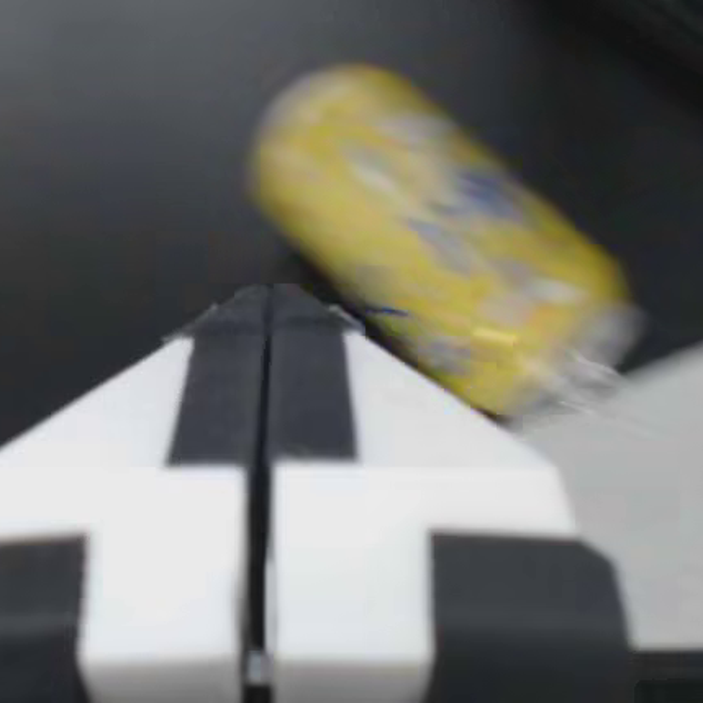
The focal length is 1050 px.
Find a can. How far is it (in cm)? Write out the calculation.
Location: (441, 236)
Opposite edges: (367, 325), (505, 167)
Size in pixels = √((505 − 367)² + (325 − 167)²) = 210 px
True size ≈ 6.7 cm
Distance from the camera = focal length × true size ÷ size in pixels = 1050 × 6.7 ÷ 210 = 33.5 cm
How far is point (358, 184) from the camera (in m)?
0.330
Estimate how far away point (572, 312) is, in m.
0.304
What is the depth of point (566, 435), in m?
0.337
